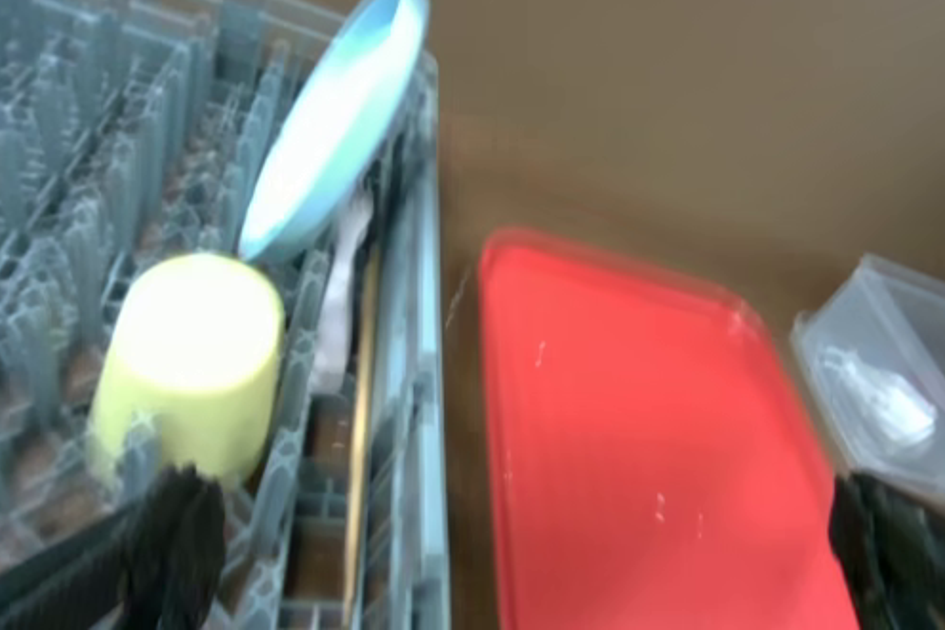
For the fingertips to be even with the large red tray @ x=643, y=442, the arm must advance 11.1in.
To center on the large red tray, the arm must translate right.
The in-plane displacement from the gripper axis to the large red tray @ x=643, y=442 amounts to 3.2in right and 8.8in down.
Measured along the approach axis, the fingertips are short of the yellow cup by 4.7in.
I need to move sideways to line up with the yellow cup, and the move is 4.9in left.
